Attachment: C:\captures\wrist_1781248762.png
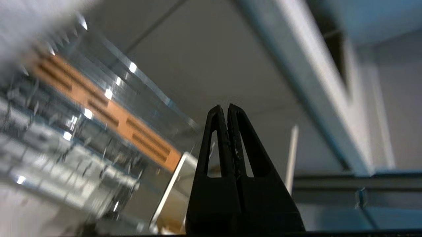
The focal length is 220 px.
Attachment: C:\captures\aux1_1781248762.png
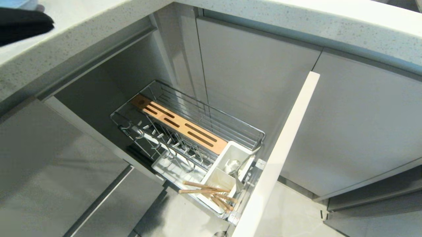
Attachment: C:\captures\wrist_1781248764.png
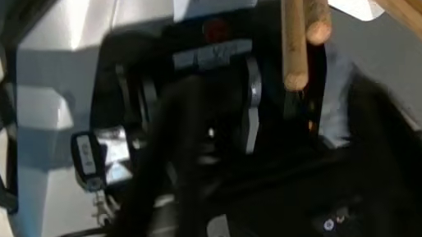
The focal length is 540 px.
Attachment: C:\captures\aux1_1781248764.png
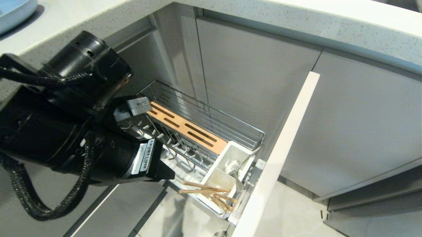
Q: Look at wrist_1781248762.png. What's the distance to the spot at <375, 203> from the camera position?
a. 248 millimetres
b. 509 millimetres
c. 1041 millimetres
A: b
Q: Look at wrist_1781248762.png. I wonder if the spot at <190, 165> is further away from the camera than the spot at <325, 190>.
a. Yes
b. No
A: b
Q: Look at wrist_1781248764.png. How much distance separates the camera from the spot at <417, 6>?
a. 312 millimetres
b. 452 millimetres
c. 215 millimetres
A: c
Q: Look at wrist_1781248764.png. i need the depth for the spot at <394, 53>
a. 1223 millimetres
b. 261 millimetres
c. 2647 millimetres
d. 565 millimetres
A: b
